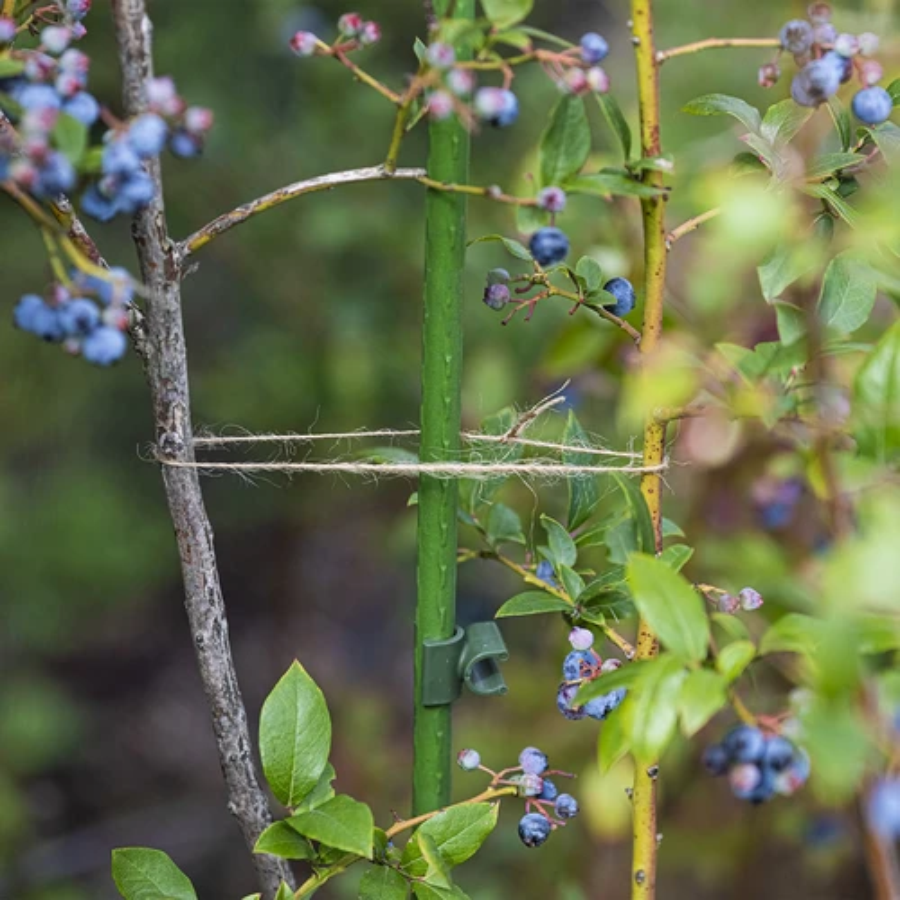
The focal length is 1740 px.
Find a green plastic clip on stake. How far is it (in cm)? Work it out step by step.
Location: (463, 665)
Endpoints: (422, 690), (503, 639)
Span in pixels = √((503 - 422)² + (690 - 639)²) = 96 px
Actual span ≈ 3.1 cm
Depth = focal length · actual span / span in pixels = 1740 · 3.1 / 96 = 56.2 cm
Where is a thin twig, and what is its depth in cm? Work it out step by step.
Location: (283, 198)
Endpoints: (175, 249), (423, 170)
Span in pixels = √((423 - 175)² + (249 - 170)²) = 260 px
Actual span ≈ 7.6 cm
Depth = focal length · actual span / span in pixels = 1740 · 7.6 / 260 = 50.9 cm
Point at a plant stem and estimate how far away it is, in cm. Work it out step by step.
Location: (715, 45)
Endpoints: (657, 53), (776, 38)
Span in pixels = √((776 - 657)² + (53 - 38)²) = 120 px
Actual span ≈ 3.4 cm
Depth = focal length · actual span / span in pixels = 1740 · 3.4 / 120 = 49.3 cm
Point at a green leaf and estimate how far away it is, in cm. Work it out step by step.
Location: (294, 737)
Endpoints: (290, 805), (297, 663)
Span in pixels = √((297 - 290)² + (805 - 663)²) = 142 px
Actual span ≈ 4.3 cm
Depth = focal length · actual span / span in pixels = 1740 · 4.3 / 142 = 52.7 cm
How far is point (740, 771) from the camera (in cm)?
44.1
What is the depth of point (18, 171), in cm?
43.3
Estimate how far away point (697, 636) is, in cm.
45.4
